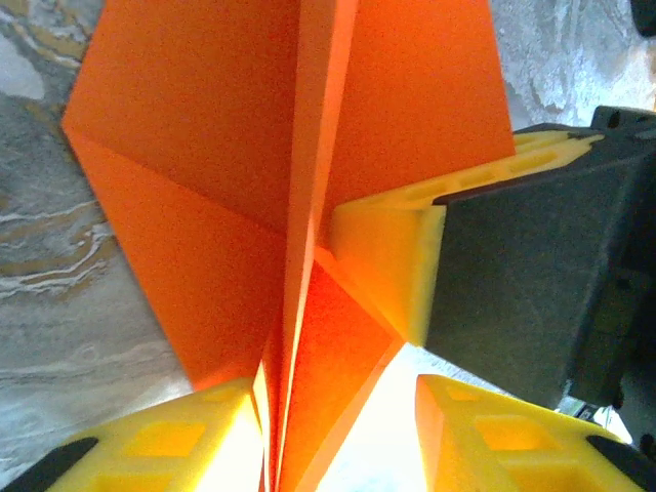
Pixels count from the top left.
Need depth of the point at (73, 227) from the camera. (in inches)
3.0 inches.

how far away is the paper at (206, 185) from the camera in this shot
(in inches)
3.4 inches.

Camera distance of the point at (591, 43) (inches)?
8.0 inches.

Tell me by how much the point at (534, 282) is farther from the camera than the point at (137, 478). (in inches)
0.8 inches.

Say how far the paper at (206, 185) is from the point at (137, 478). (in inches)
2.2 inches.

